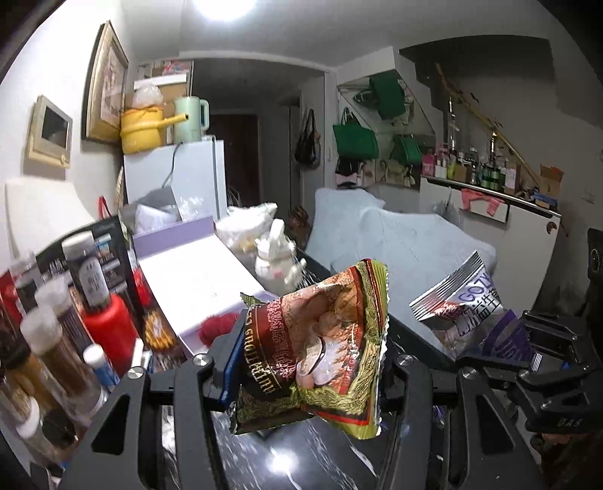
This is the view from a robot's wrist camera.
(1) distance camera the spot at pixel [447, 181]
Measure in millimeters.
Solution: Estimated at 1422 mm.
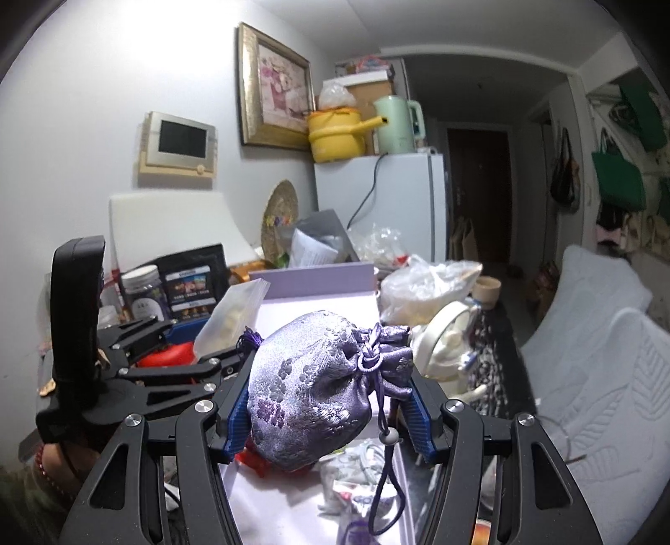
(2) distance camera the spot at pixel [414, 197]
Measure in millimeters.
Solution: Estimated at 871 mm.
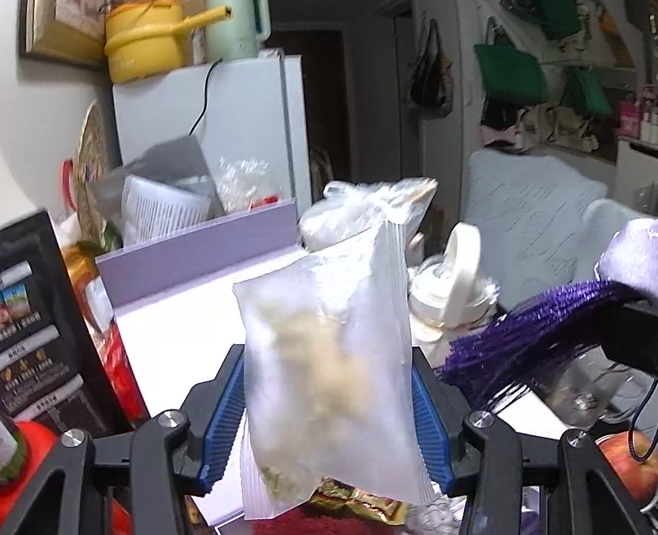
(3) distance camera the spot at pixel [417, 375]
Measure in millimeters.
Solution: Estimated at 100 mm.
